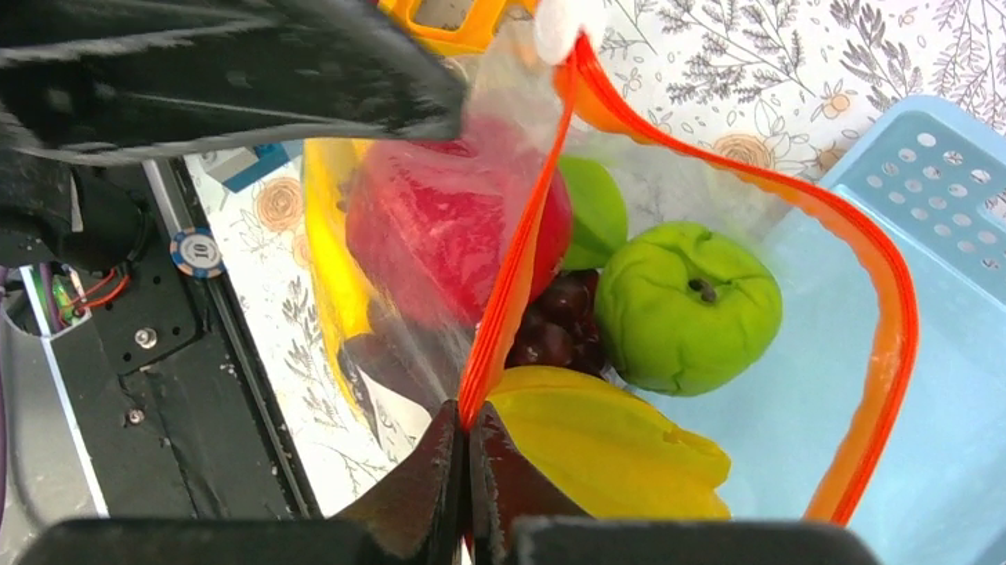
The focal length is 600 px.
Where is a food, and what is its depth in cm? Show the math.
Location: (687, 293)
Opposite edges: (620, 373), (744, 249)
Size in pixels = sqrt((744 - 620)^2 + (373 - 249)^2) = 175 px
Physical size: about 6.5 cm
Depth = focal length * physical size / size in pixels = 600 * 6.5 / 175 = 22.3 cm
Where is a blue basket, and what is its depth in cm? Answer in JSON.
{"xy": [951, 521], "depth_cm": 32.9}
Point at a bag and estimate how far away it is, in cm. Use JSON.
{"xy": [447, 221], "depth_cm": 17.9}
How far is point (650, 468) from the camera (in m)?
0.17
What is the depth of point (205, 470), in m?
0.40
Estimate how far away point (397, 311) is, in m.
0.19
